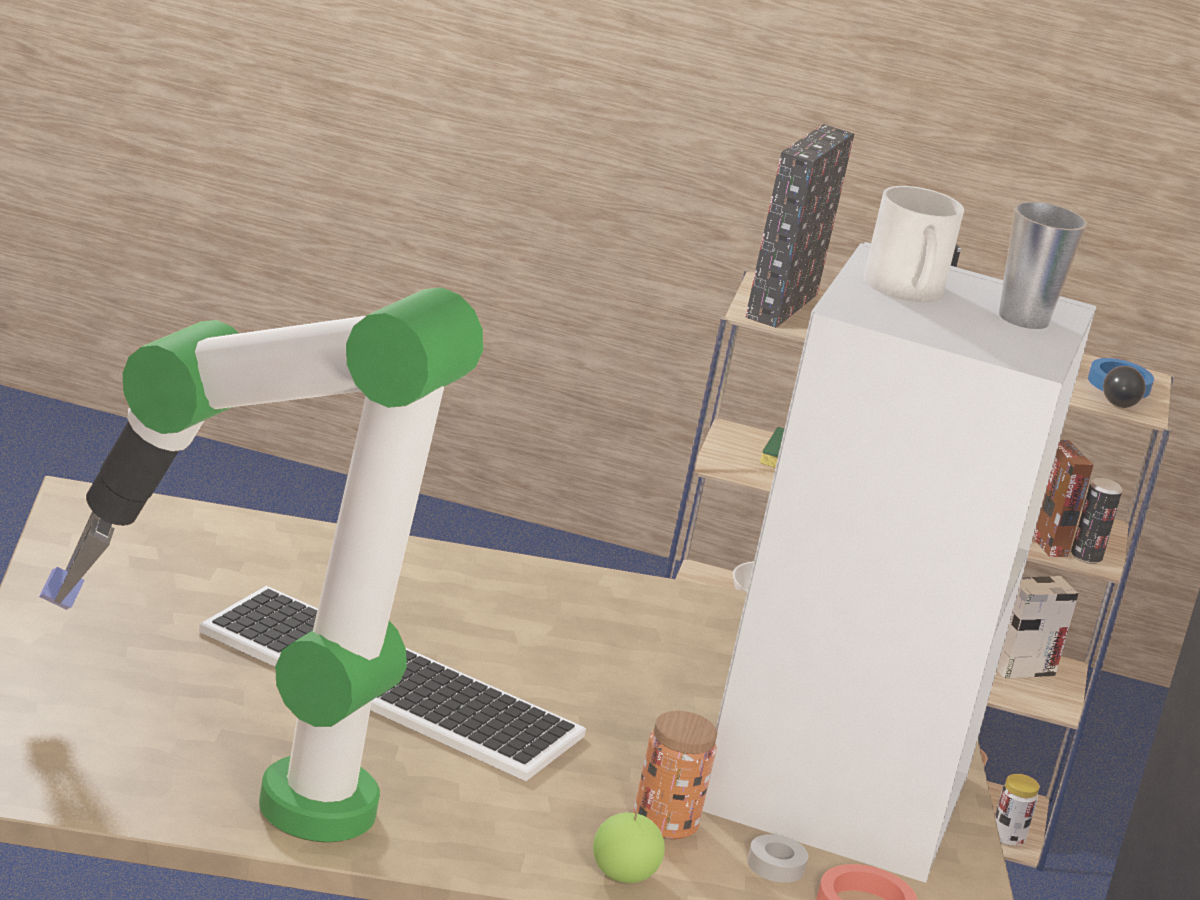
Which is nearer to the camera, would you say: the mug at (x=913, y=243) or point (x=767, y=276)? -> Looks like the mug at (x=913, y=243).
Is the keyboard at (x=420, y=692) or point (x=1190, y=369) the nearer one? -> Closer: the keyboard at (x=420, y=692)
How much distance lies between point (x=1190, y=369) and point (x=962, y=262), point to point? -> Close to 0.46 metres.
Verify: the jar at (x=677, y=773) has smaller depth from the camera than point (x=962, y=262). -> yes
From the jar at (x=677, y=773), how far is the keyboard at (x=420, y=692)? -> Estimated: 0.34 metres.
